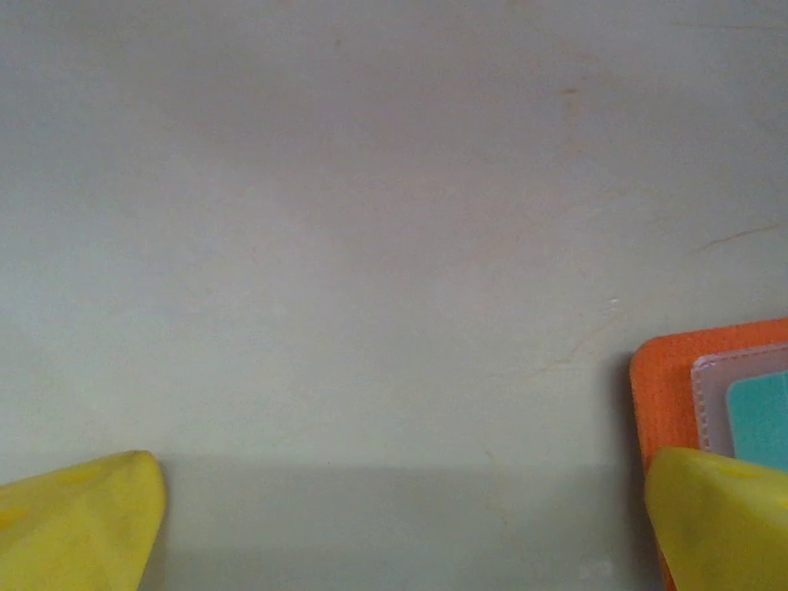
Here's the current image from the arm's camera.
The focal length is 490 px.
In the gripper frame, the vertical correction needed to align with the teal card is 1.0 cm up.
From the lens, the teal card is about 9.8 cm away.
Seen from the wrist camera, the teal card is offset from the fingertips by 7.2 cm right.
